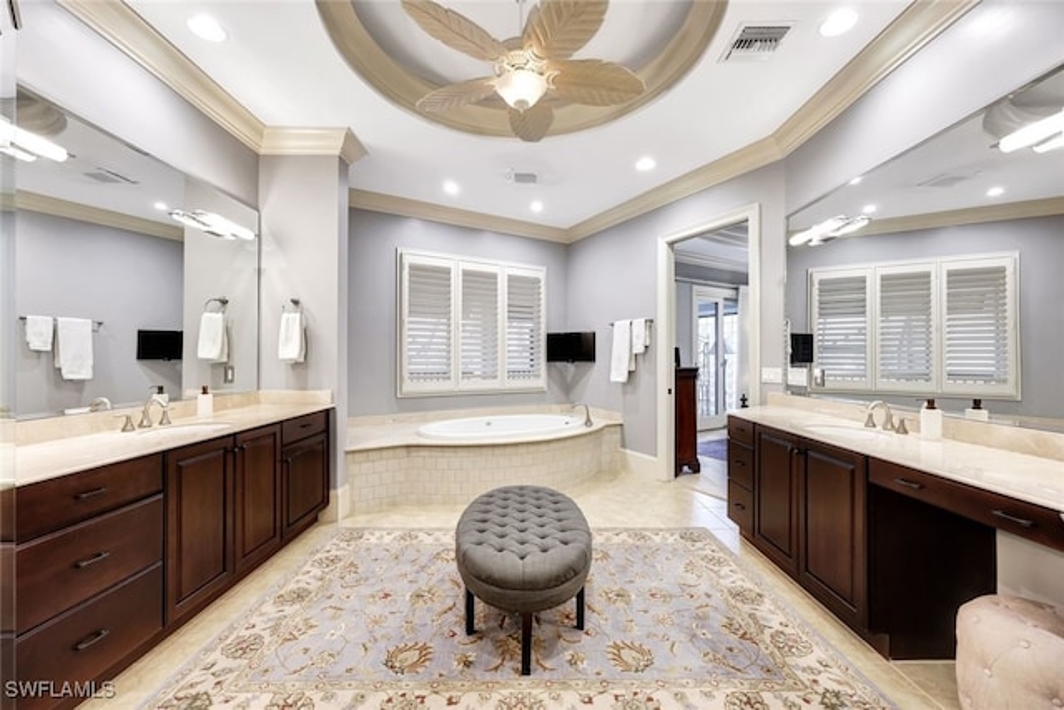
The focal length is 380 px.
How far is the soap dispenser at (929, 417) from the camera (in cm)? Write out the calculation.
Opposite edges: (931, 398), (931, 440)
Actual span ≈ 19.8 cm
Span in pixels = 440 − 398 = 42 px
Distance = focal length × actual span / span in pixels = 380 × 19.8 / 42 = 179.1 cm
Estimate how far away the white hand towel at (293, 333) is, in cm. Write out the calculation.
Opposite edges: (293, 310), (291, 362)
Actual span ≈ 38.2 cm
Span in pixels = √((293 − 291)² + (362 − 310)²) = 52 px
Distance = focal length × actual span / span in pixels = 380 × 38.2 / 52 = 279.2 cm
